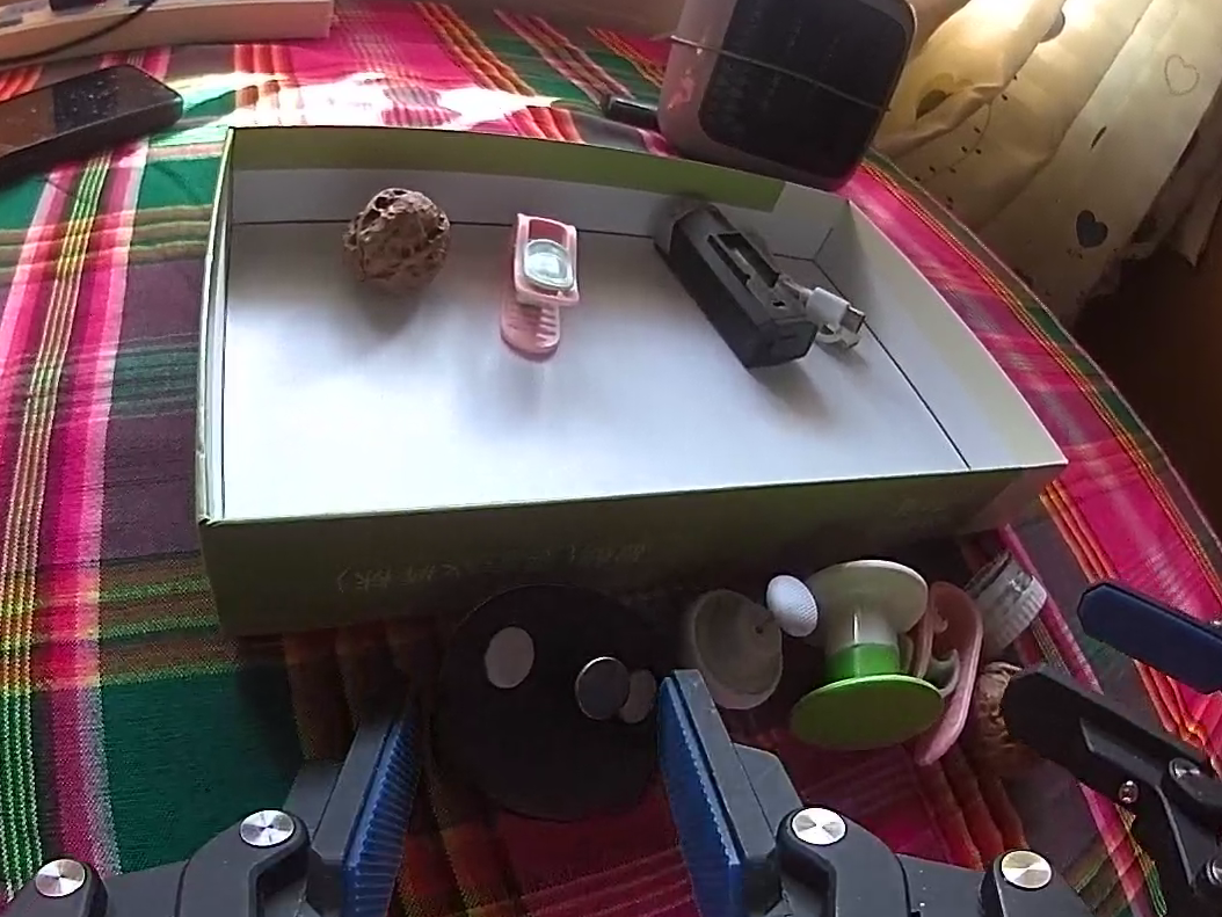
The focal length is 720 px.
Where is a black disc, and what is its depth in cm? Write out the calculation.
Pixel: (540, 722)
Endpoints: (533, 817), (568, 587)
Size in the image = √((568 - 533)² + (817 - 587)²) = 233 px
Actual size ≈ 4.0 cm
Distance from the camera = focal length × actual size / size in the image = 720 × 4.0 / 233 = 12.4 cm
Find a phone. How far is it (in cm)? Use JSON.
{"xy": [6, 142], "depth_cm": 18.9}
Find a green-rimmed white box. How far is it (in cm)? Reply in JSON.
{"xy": [386, 460], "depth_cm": 15.7}
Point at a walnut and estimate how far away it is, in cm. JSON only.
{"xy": [393, 241], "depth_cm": 17.5}
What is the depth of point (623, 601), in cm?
15.3
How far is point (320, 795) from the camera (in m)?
0.086
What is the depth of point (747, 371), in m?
0.216
